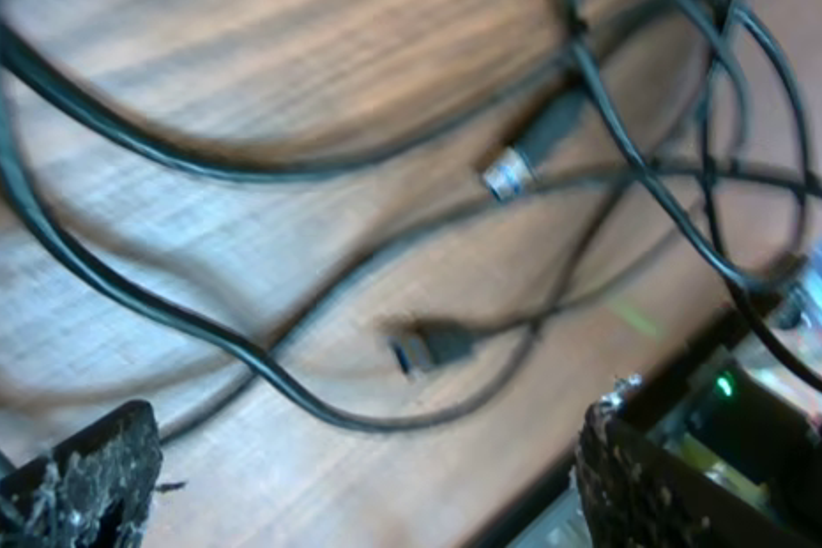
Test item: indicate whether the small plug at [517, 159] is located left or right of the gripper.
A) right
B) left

A

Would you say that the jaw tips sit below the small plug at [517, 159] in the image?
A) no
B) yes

B

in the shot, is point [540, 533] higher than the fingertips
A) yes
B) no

B

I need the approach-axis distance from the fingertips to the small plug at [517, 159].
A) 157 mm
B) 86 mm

B

